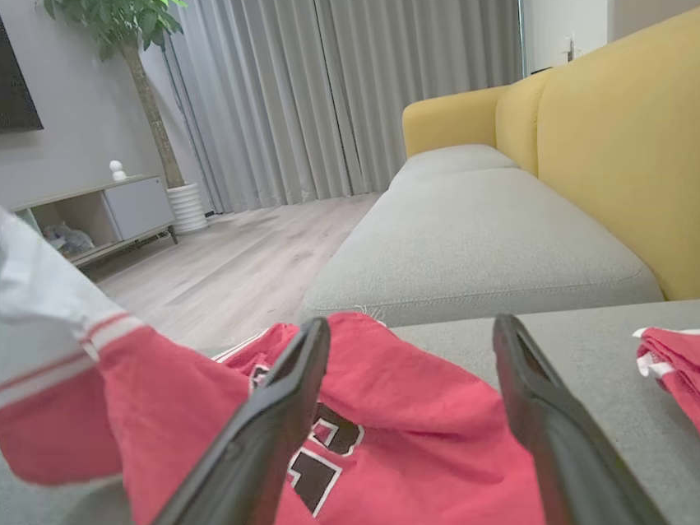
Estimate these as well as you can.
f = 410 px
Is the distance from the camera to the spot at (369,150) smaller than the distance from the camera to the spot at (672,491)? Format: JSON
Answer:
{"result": false}
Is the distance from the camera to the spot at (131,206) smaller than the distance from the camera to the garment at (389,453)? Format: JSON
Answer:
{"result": false}
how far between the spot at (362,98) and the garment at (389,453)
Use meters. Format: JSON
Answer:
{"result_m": 3.60}
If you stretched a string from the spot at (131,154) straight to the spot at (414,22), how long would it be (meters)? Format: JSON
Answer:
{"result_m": 2.36}
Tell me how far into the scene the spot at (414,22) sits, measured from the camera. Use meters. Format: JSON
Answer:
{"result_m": 3.25}
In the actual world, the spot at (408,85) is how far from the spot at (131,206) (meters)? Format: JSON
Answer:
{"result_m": 2.23}
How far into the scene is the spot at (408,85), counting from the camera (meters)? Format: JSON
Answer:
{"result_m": 3.39}
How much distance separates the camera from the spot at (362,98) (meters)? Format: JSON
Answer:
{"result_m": 3.52}
